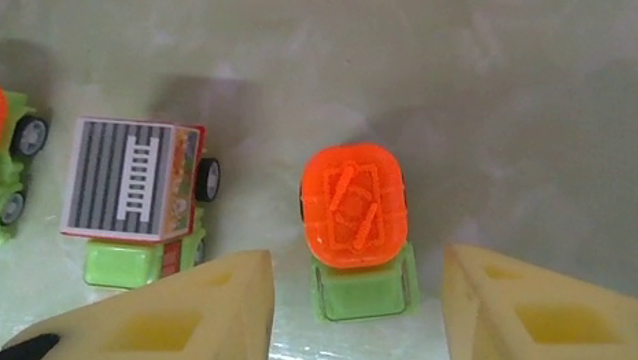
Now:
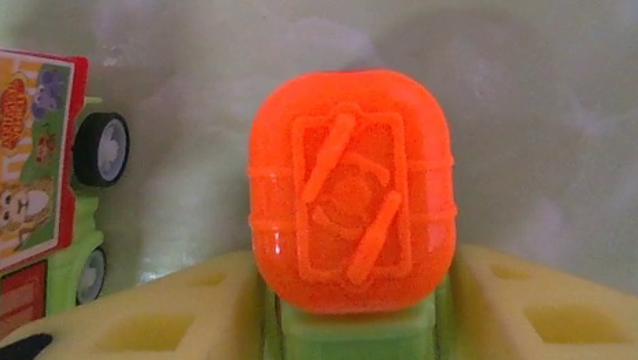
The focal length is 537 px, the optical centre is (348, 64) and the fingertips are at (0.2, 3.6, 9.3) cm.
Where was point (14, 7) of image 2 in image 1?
[151, 93]
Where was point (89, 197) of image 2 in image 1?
[199, 207]
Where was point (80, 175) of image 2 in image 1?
[197, 194]
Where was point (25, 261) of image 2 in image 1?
[175, 238]
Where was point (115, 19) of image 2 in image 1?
[212, 102]
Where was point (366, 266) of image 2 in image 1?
[362, 240]
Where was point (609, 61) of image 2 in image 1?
[508, 133]
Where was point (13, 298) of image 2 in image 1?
[168, 258]
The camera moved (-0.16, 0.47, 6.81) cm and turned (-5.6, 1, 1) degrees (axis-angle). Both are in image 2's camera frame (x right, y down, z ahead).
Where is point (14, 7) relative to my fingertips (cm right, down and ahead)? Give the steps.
Same point in image 1: (151, 93)
Lens distortion: small
Corrected for the turn = (151, 93) rotated by (5.6, -1, -1) degrees = (141, 44)
Parallax in x = 141 - 14 = 127 px
Pixels from centre = 141 - 348 = -207 px
Depth = (focal length × move right - pixels from centre × move ahead) / parallax = (537 × (-0.16) - (-207) × 6.81) / 127 = (-85.92 - (-1409.67)) / 127 = 1323.75 / 127 = 10.4 cm
Right of the camera = (x - centre x) × depth / focal length = (14 - 348) × 10.4 / 537 = -6.5 cm
Down from the camera = (y - centre y) × depth / focal length = (7 - 64) × 10.4 / 537 = -1.1 cm
From the fingertips = (right, down, depth) - fingertips = (-6.5, -1.1, 10.4) - (0.2, 3.6, 9.3) = (-6.7, -4.7, 1.1) cm
Between the fingers? no
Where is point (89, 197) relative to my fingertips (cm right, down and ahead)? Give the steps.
Same point in image 1: (199, 207)
Lens distortion: small
Corrected for the turn = (199, 207) rotated by (5.6, -1, -1) degrees = (194, 155)
Parallax in x = 194 - 89 = 105 px
Pixels from centre = 194 - 348 = -154 px
Depth = (focal length × move right - pixels from centre × move ahead) / parallax = (537 × (-0.16) - (-154) × 6.81) / 105 = (-85.92 - (-1048.74)) / 105 = 962.82 / 105 = 9.2 cm
Right of the camera = (x - centre x) × depth / focal length = (89 - 348) × 9.2 / 537 = -4.4 cm
Down from the camera = (y - centre y) × depth / focal length = (197 - 64) × 9.2 / 537 = 2.3 cm
From the fingertips = (right, down, depth) - fingertips = (-4.4, 2.3, 9.2) - (0.2, 3.6, 9.3) = (-4.6, -1.3, -0.1) cm
Between the fingers? maybe
